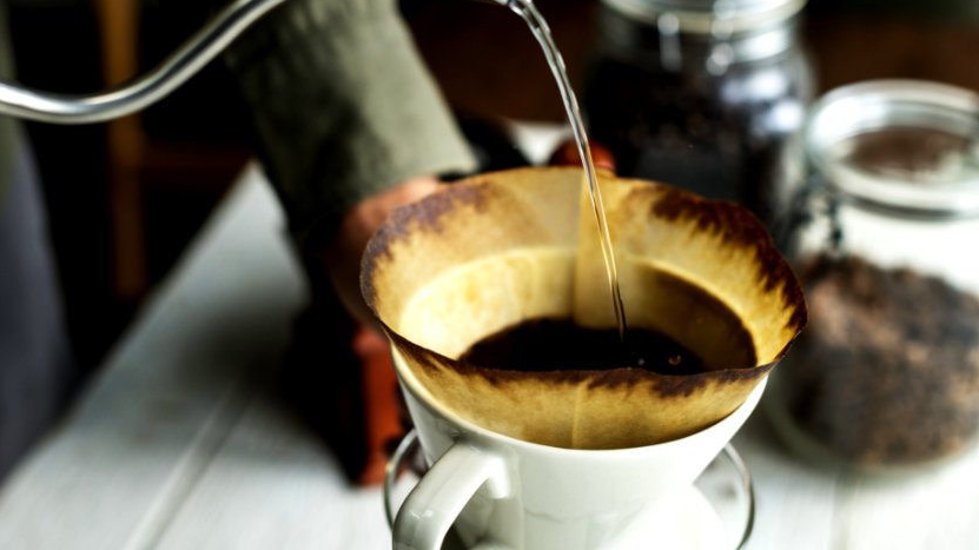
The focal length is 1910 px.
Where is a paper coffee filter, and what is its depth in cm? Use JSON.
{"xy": [536, 277], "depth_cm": 58.2}
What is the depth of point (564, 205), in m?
0.581
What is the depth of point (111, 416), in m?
0.790
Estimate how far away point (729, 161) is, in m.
0.852
